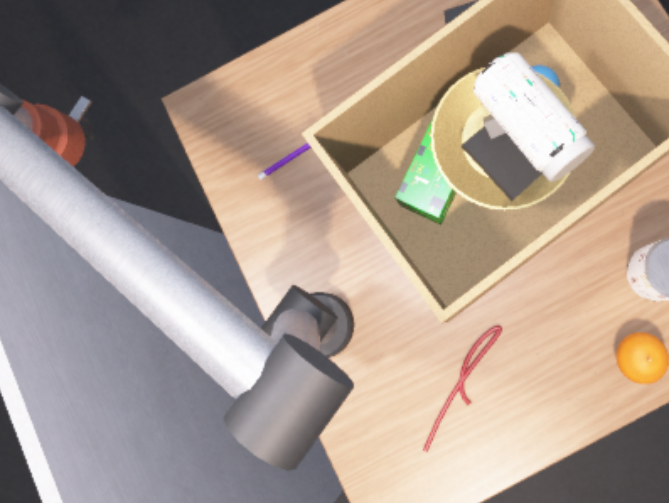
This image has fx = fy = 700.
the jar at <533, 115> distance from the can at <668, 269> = 25.3cm
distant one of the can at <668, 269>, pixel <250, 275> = pixel <250, 275>
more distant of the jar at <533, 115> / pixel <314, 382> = the jar at <533, 115>
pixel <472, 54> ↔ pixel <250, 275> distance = 43.3cm
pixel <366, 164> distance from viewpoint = 99.5cm
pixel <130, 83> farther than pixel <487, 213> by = 116.0cm
